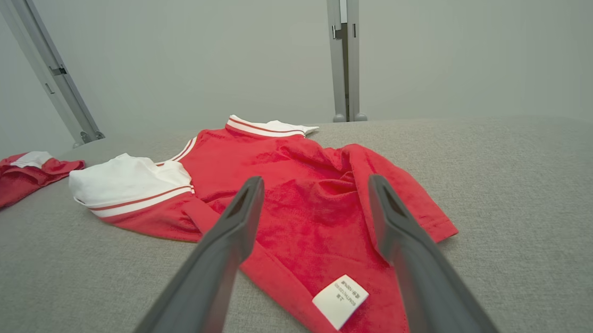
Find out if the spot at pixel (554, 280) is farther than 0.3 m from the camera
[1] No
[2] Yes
1

